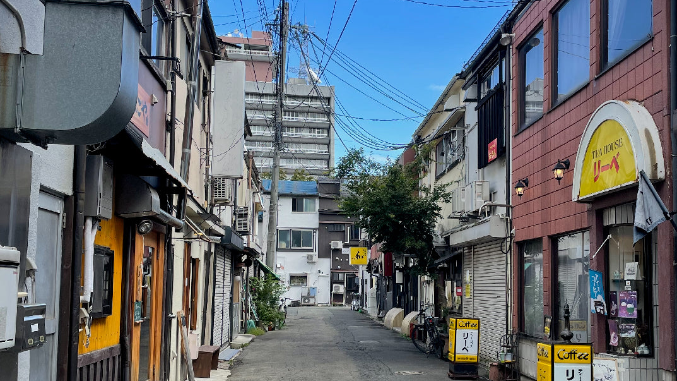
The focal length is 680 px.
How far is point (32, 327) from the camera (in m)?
4.797
